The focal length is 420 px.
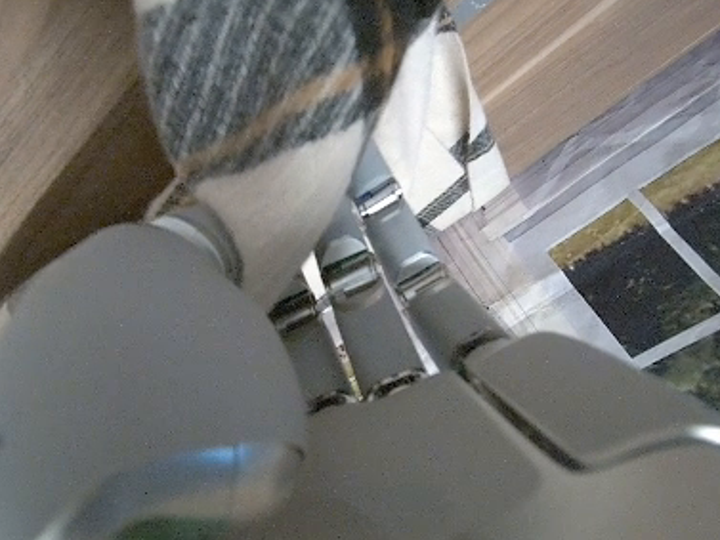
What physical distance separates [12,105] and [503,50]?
0.29 metres

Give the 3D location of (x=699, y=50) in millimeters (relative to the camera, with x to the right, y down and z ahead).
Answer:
(313, -188, 491)

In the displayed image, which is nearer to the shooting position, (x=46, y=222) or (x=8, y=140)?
(x=8, y=140)

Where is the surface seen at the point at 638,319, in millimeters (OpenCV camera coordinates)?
(248, 45, 443)

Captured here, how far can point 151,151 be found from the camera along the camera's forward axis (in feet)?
0.69

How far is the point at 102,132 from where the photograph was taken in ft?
0.62

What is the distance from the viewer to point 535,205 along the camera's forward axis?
505 mm

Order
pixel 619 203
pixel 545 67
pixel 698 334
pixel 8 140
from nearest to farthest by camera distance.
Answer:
1. pixel 8 140
2. pixel 545 67
3. pixel 698 334
4. pixel 619 203

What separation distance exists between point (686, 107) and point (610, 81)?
0.291ft

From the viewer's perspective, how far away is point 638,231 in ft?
1.52

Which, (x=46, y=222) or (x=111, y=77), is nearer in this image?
(x=111, y=77)

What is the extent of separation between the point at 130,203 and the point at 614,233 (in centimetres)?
44.3

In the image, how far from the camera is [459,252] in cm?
51.6

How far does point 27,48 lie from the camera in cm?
14.7

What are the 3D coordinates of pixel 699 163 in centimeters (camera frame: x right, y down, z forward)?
(30.1, -8.6, 46.2)

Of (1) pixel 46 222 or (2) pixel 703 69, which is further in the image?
(2) pixel 703 69

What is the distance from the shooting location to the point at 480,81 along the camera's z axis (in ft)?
1.11

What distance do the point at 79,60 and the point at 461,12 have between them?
0.21 meters

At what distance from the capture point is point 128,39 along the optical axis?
0.17 meters

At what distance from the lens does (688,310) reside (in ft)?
1.42

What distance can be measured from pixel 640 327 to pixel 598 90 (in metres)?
0.20

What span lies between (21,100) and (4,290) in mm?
121

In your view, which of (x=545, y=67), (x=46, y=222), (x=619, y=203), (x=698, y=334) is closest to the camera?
(x=46, y=222)
